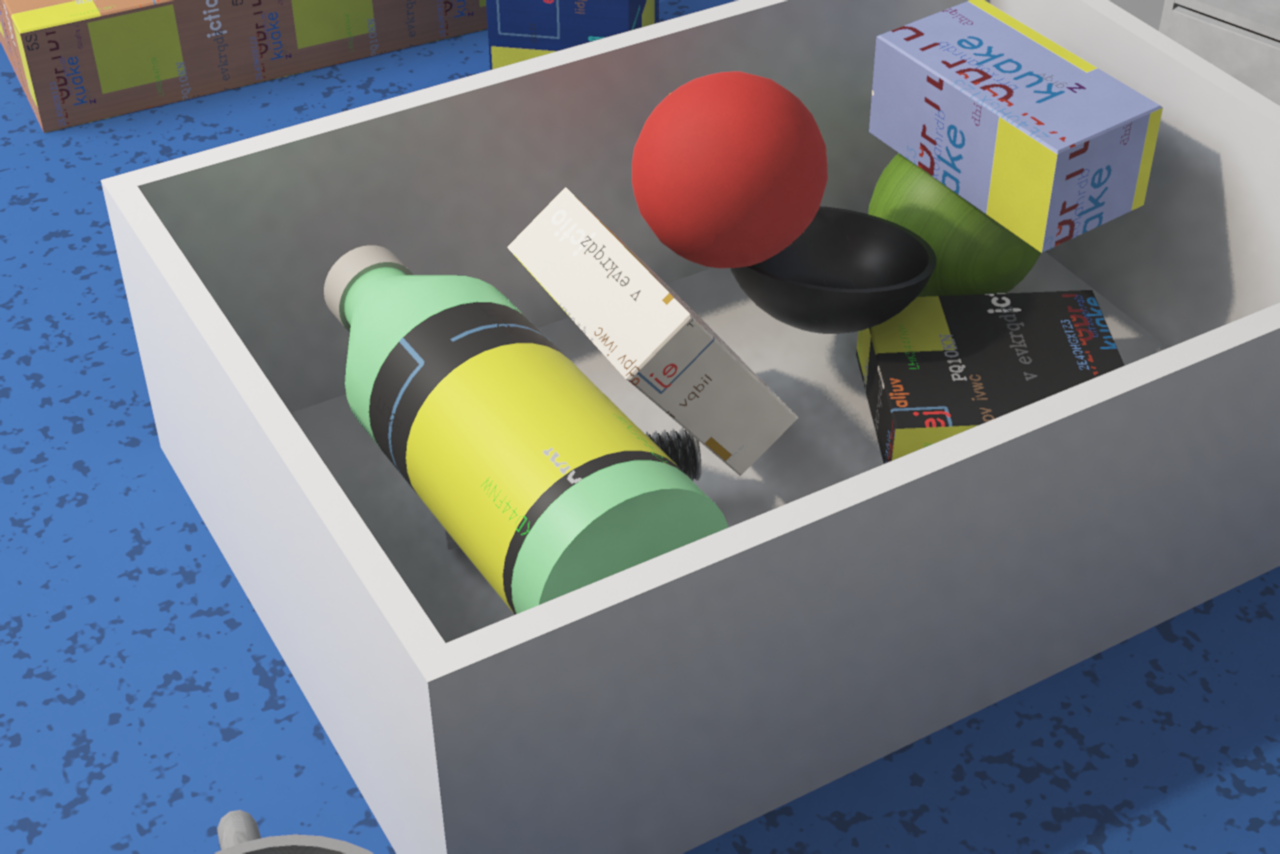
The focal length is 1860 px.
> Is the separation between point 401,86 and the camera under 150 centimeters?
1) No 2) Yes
2
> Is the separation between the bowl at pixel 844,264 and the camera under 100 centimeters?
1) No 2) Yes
2
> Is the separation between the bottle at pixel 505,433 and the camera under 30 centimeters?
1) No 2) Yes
1
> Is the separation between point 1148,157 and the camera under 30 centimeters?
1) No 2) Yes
1
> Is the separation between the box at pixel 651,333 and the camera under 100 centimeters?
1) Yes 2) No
1
